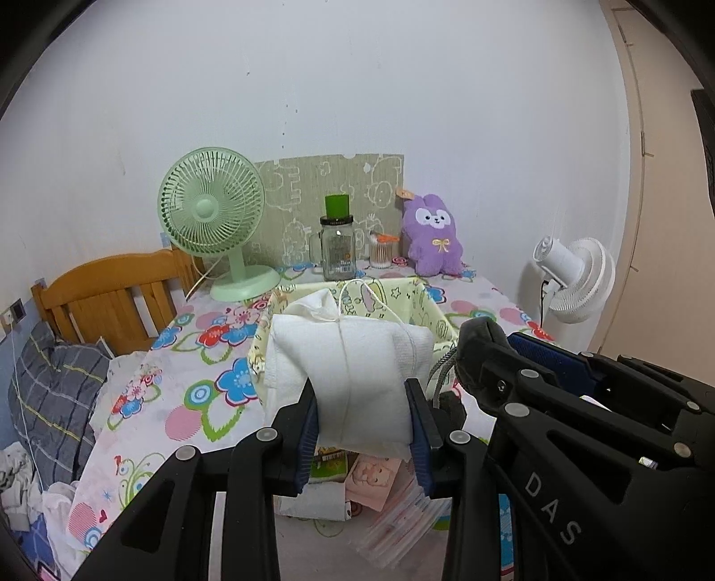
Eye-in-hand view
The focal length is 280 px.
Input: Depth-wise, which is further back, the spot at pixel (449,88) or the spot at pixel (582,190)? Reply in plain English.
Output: Of the spot at pixel (449,88) and the spot at pixel (582,190), the camera is farther from the spot at pixel (582,190).
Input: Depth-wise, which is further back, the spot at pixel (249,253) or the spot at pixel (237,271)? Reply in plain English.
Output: Of the spot at pixel (249,253) and the spot at pixel (237,271), the camera is farther from the spot at pixel (249,253).
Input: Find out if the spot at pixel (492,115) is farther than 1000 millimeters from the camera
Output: no
